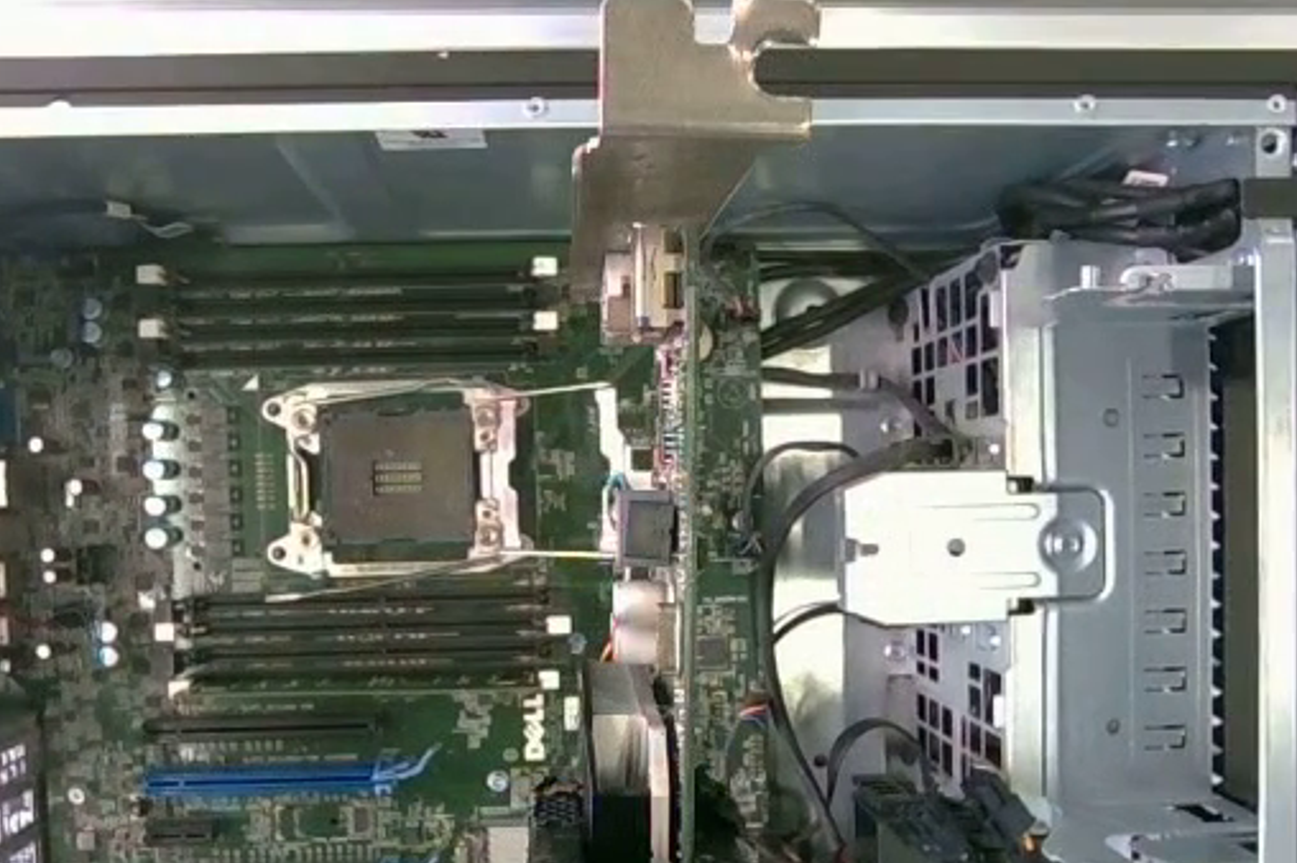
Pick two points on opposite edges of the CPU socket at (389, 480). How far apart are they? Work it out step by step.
Actual size ≈ 8.6 cm
Endpoints: (289, 480), (509, 480)
Size in pixels = 509 - 289 = 220 px
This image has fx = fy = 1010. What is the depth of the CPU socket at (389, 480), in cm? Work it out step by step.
Distance from the camera = focal length × actual size / size in pixels = 1010 × 8.6 / 220 = 39.5 cm
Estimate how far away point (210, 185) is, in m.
0.311
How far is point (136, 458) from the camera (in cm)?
39.0
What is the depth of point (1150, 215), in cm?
29.5
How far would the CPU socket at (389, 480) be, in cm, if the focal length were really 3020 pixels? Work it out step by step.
Distance from the camera = focal length × actual size / size in pixels = 3020 × 8.6 / 220 = 118.1 cm
